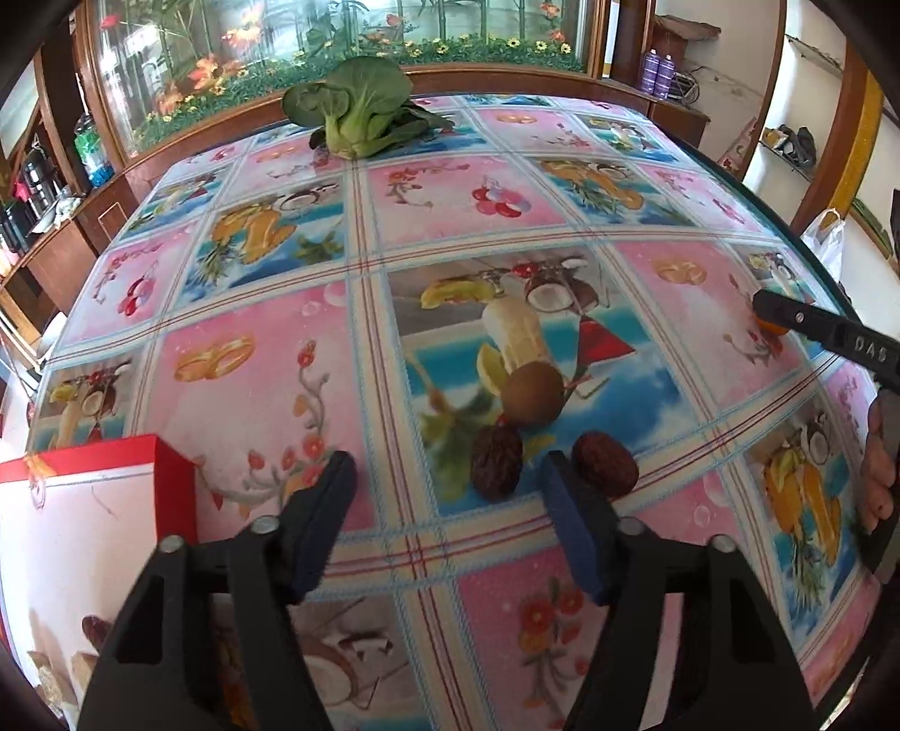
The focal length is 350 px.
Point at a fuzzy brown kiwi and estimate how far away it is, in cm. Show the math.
Pixel: (532, 392)
Edge pixels: (527, 363), (540, 428)
Apparent size = √((540 - 527)² + (428 - 363)²) = 66 px
Real size ≈ 2.4 cm
Depth = focal length × real size / apparent size = 350 × 2.4 / 66 = 12.7 cm
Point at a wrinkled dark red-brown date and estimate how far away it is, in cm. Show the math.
Pixel: (496, 461)
Edge pixels: (471, 460), (523, 464)
Apparent size = √((523 - 471)² + (464 - 460)²) = 52 px
Real size ≈ 1.8 cm
Depth = focal length × real size / apparent size = 350 × 1.8 / 52 = 12.1 cm
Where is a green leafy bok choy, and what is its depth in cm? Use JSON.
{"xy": [360, 118], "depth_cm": 23.9}
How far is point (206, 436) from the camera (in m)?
0.128
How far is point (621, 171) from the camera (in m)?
0.275
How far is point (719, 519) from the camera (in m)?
0.103
